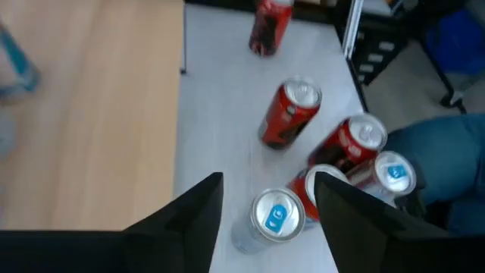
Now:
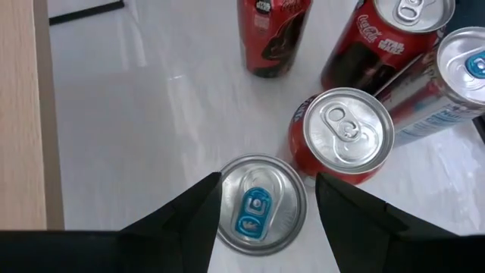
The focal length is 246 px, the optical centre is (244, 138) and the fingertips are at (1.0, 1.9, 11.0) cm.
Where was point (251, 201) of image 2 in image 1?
[276, 211]
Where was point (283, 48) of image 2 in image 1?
[290, 135]
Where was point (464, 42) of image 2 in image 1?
[388, 158]
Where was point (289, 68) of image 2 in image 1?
[288, 147]
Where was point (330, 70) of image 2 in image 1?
[315, 155]
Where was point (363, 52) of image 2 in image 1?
[338, 150]
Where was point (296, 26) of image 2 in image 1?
[303, 125]
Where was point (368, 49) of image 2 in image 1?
[342, 149]
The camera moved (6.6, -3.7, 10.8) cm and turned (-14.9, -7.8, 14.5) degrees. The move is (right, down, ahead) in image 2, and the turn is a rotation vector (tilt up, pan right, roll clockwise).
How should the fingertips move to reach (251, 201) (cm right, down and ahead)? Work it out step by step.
Same point in image 1: (276, 211)
Lens distortion: small
Corrected for the turn = (276, 211) rotated by (14.9, 7.8, -14.5) degrees = (318, 132)
Shift in y = 132 − 201 = -69 px
Pixels from centre = 132 − 138 = -6 px
Depth = (focal length × move down − pixels from centre × move ahead) ÷ shift = (246 × (-3.7) − (-6) × 10.8) ÷ (-69) = (-910.2 − (-64.8)) ÷ (-69) = -845.4 ÷ (-69) = 12.3 cm
Right of the camera = (x − centre x) × depth ÷ focal length = (251 − 244) × 12.3 ÷ 246 = 0.4 cm
Down from the camera = (y − centre y) × depth ÷ focal length = (201 − 138) × 12.3 ÷ 246 = 3.2 cm
Offset = (right, down, depth) − fingertips = (0.4, 3.2, 12.3) − (1.0, 1.9, 11.0) = (-0.6, 1.3, 1.3) cm
Is that point where the fingertips would close? maybe
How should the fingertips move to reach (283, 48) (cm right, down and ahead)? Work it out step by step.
Same point in image 1: (290, 135)
Lens distortion: small
Corrected for the turn = (290, 135) rotated by (14.9, 7.8, -14.5) degrees = (318, 51)
Shift in x = 318 − 283 = 35 px
Pixels from centre = 318 − 244 = 74 px
Depth = (focal length × move right − pixels from centre × move ahead) ÷ shift = (246 × 6.6 − 74 × 10.8) ÷ 35 = (1623.6 − 799.2) ÷ 35 = 824.4 ÷ 35 = 23.6 cm
Right of the camera = (x − centre x) × depth ÷ focal length = (283 − 244) × 23.6 ÷ 246 = 3.7 cm
Down from the camera = (y − centre y) × depth ÷ focal length = (48 − 138) × 23.6 ÷ 246 = -8.6 cm
Offset = (right, down, depth) − fingertips = (3.7, -8.6, 23.6) − (1.0, 1.9, 11.0) = (2.7, -10.5, 12.6) cm
Is that point where the fingertips would close? no
